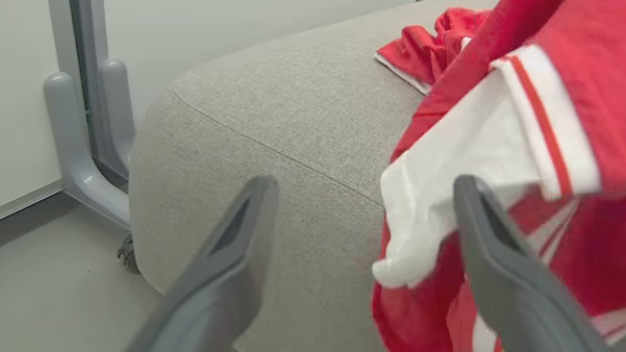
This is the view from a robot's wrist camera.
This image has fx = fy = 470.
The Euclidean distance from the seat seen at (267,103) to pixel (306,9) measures 66.0 cm.
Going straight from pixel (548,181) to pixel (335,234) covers 22.1 cm.
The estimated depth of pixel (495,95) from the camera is 15.7 cm.
